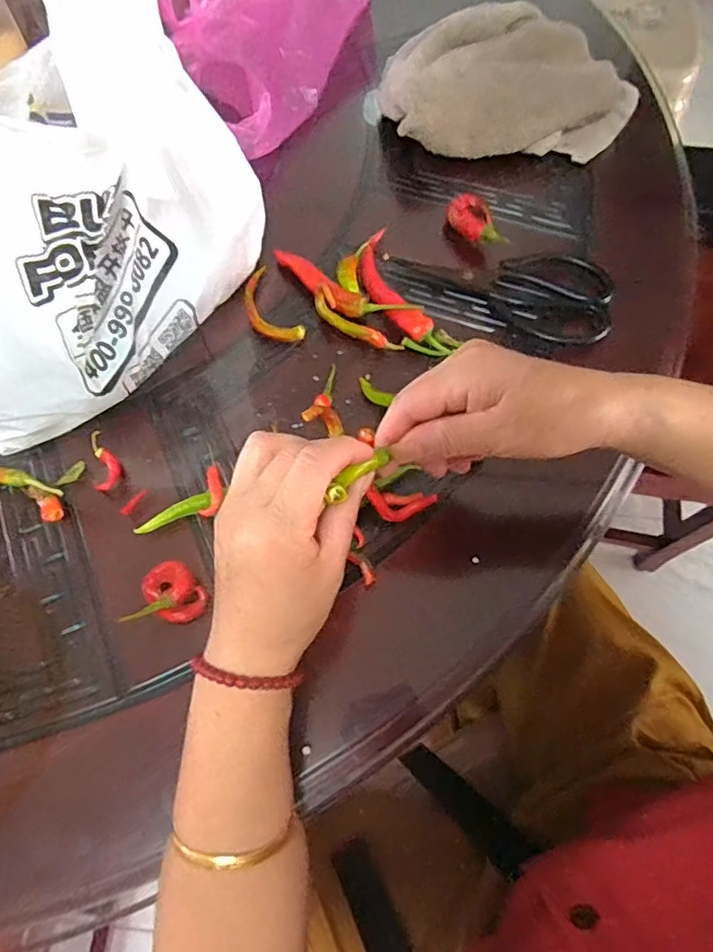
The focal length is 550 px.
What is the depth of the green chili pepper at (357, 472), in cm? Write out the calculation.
Edge pixels: (325, 501), (386, 450)
Actual span ≈ 3.8 cm
Span in pixels = √((386 − 325)² + (501 − 450)²) = 80 px
Distance = focal length × actual span ÷ span in pixels = 550 × 3.8 ÷ 80 = 26.1 cm
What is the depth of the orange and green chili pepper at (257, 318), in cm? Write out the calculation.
Edge pixels: (251, 274), (297, 344)
Actual span ≈ 6.6 cm
Span in pixels = √((297 − 251)² + (344 − 274)²) = 84 px
Distance = focal length × actual span ÷ span in pixels = 550 × 6.6 ÷ 84 = 43.2 cm
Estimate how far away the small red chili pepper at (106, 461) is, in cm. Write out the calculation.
Edge pixels: (98, 431), (104, 493)
Actual span ≈ 4.4 cm
Span in pixels = √((104 − 98)² + (493 − 431)²) = 62 px
Distance = focal length × actual span ÷ span in pixels = 550 × 4.4 ÷ 62 = 39.0 cm
